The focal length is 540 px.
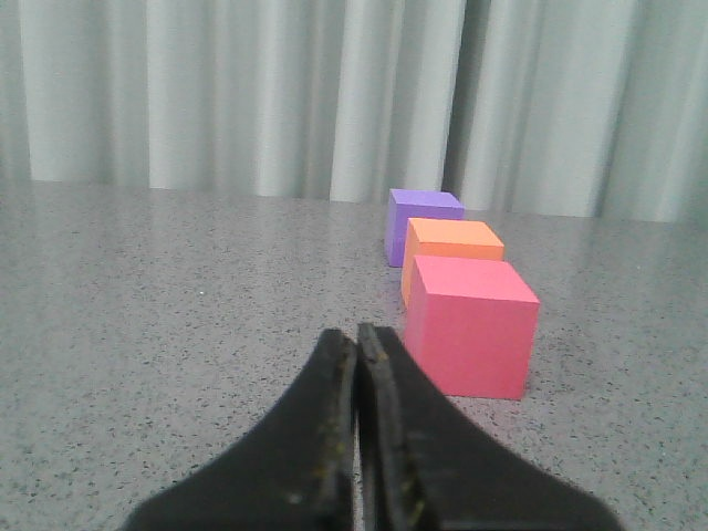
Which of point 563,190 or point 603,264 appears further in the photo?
point 563,190

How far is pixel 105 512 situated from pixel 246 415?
77 mm

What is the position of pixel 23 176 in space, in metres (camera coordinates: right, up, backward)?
(-0.426, 0.083, -0.704)

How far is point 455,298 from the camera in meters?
0.287

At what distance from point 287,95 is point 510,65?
0.933 feet

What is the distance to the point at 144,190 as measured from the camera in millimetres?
687

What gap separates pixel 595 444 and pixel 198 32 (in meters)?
0.618

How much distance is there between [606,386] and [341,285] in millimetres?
204

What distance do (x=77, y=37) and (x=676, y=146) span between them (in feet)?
2.526

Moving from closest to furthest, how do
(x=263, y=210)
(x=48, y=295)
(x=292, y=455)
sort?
(x=292, y=455)
(x=48, y=295)
(x=263, y=210)

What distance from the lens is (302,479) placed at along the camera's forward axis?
63 millimetres

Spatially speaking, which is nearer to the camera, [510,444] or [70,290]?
[510,444]

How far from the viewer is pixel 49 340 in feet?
1.076

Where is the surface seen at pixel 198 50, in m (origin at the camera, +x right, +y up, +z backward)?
(-0.194, 0.236, -0.677)

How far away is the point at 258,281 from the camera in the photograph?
437 millimetres

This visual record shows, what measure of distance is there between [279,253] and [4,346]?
234 mm

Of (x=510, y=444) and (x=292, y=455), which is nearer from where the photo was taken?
(x=292, y=455)

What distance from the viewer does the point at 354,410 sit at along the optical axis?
102mm

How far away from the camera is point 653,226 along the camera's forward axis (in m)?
0.723

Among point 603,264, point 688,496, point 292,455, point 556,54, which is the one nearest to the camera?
point 292,455

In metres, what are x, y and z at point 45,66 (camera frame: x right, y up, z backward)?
(-0.367, 0.207, -0.650)

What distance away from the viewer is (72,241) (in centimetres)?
49.3

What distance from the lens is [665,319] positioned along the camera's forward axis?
0.432m
